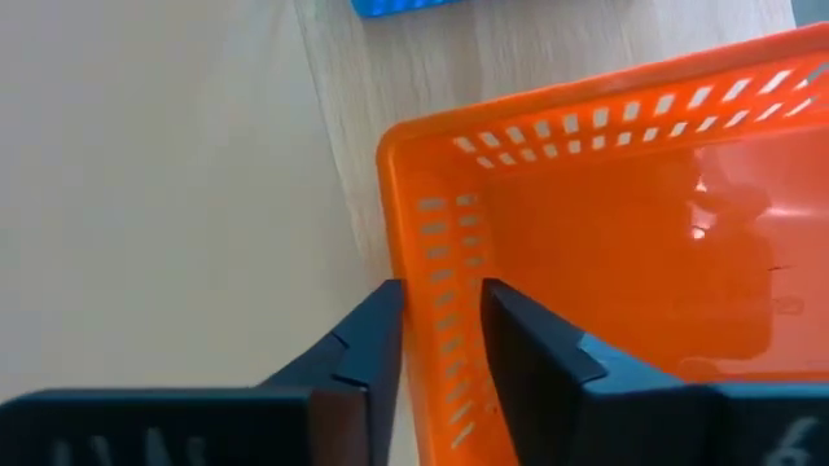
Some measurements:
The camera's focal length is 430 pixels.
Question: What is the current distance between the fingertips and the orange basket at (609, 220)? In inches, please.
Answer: Approximately 3.8 inches.

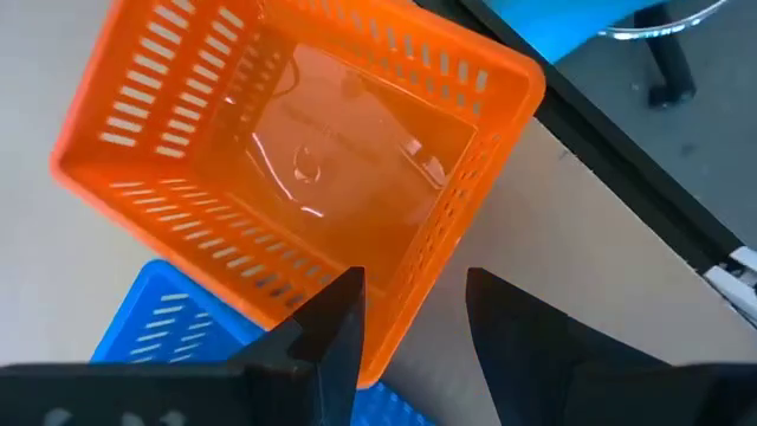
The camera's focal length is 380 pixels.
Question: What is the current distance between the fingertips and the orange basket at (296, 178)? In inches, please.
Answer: Approximately 4.4 inches.

